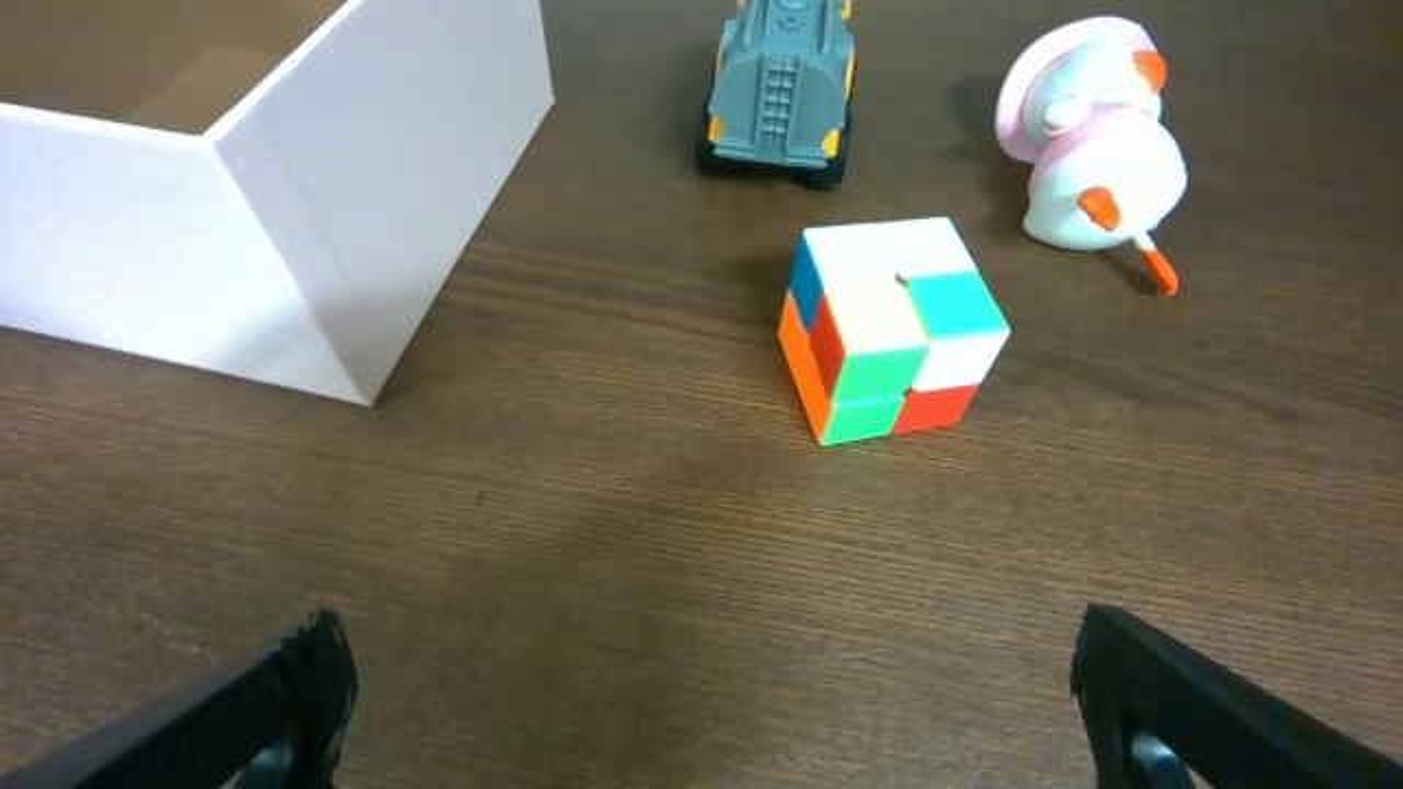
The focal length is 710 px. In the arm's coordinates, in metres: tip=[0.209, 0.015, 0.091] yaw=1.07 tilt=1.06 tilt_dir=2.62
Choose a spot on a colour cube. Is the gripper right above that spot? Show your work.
Colour cube: pixel (893, 329)
Where the gripper would land: (678, 774)
Offset right in the image: about 0.057 m
Offset up in the image: about 0.106 m
Image right, in the arm's axes = (cos(yaw), sin(yaw)) = (cos(1.07), sin(1.07)) = (0.480, 0.877)
Image up, in the arm's axes = (-sin(yaw), cos(yaw)) = (-0.877, 0.480)
Move = offset right * image right + offset up * image up = 0.057 * (0.480, 0.877) + 0.106 * (-0.877, 0.480) = (-0.066, 0.101) m
New position = tip + move = (0.209, 0.015) + (-0.066, 0.101) = (0.143, 0.116) m
Distance to move = sqrt((-0.066)^2 + 0.101^2) = 0.121 m
Lined up (within 0.02 m)? 0.121 >= 0.02, so no
